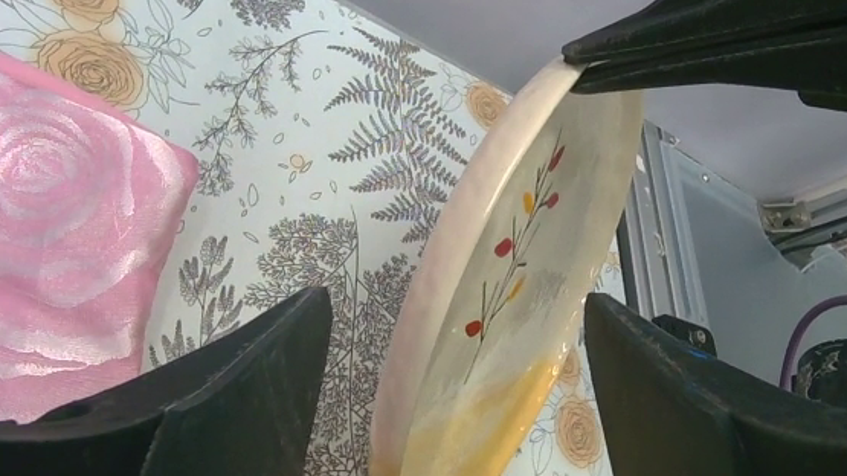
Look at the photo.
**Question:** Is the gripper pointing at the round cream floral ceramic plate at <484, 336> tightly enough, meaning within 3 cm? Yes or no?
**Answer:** No.

